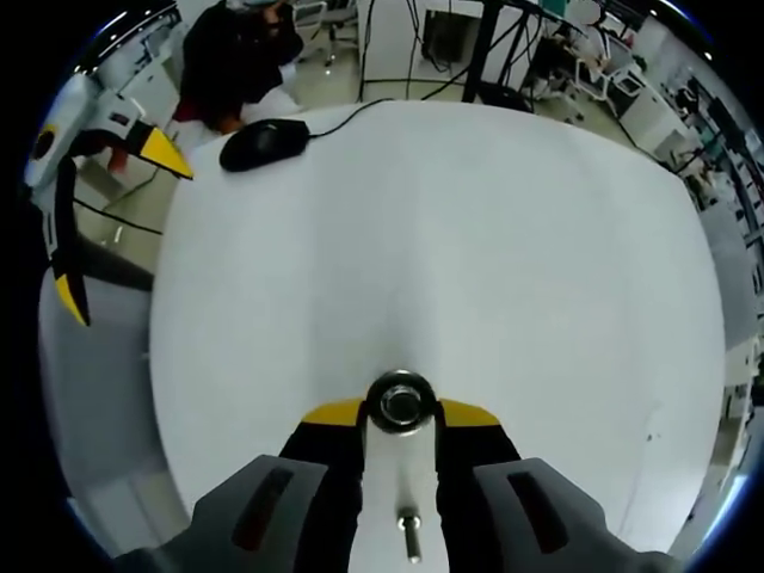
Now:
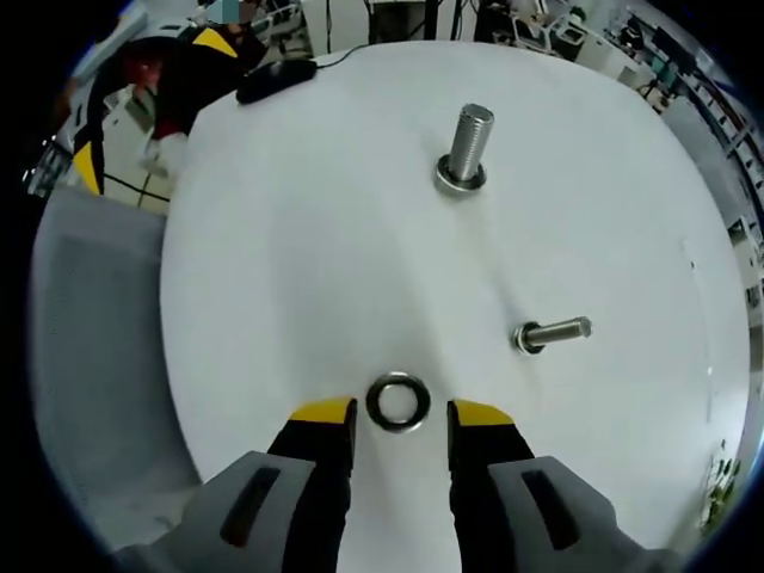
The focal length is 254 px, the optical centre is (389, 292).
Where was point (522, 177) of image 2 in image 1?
[474, 387]
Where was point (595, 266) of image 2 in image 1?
hidden
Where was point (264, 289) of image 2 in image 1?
[228, 430]
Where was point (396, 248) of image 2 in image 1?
hidden
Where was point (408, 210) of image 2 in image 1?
hidden
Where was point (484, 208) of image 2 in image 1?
hidden
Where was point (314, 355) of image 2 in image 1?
hidden
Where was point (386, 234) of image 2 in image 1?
hidden
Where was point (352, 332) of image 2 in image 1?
hidden
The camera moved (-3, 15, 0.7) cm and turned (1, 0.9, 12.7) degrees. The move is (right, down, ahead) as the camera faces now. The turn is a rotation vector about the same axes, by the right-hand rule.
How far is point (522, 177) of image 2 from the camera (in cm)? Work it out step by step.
Same point in image 1: (474, 387)
Lens distortion: too large to triangulate
Depth by eye ≈ 16.6 cm
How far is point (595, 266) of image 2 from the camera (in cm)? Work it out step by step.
Same point in image 1: hidden, so can't triangulate
Depth by eye ≈ 14.5 cm
